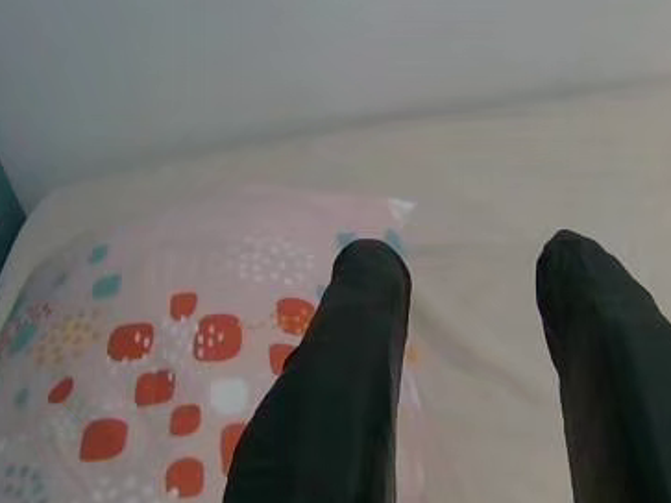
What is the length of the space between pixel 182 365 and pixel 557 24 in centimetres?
69.8

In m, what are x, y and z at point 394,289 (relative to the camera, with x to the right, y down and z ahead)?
(0.008, 0.005, 0.097)

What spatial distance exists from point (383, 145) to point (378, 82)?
8.8 cm

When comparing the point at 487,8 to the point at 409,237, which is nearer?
the point at 409,237

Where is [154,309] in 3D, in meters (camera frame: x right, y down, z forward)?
(-0.126, 0.040, 0.546)

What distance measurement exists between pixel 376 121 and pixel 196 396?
0.598 m

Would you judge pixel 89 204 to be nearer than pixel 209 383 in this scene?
No

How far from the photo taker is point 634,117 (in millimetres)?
941

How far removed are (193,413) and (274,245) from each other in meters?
0.167

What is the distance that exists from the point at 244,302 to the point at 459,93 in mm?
557

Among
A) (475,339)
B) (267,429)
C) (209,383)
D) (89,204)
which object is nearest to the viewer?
(267,429)

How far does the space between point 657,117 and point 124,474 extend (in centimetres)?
78.5

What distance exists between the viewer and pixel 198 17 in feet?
2.925

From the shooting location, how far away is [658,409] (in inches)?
2.71

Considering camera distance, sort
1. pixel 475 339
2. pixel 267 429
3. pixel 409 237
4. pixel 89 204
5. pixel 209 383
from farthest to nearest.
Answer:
1. pixel 89 204
2. pixel 409 237
3. pixel 475 339
4. pixel 209 383
5. pixel 267 429

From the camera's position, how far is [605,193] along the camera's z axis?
823 millimetres

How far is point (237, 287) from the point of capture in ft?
1.825

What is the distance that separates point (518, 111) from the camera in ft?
3.212

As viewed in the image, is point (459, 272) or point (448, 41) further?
point (448, 41)

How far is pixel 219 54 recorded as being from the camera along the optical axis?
36.19 inches

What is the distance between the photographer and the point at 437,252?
0.780m

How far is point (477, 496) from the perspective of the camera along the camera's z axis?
1.856 ft

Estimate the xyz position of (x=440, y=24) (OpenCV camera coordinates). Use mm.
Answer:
(134, -286, 932)
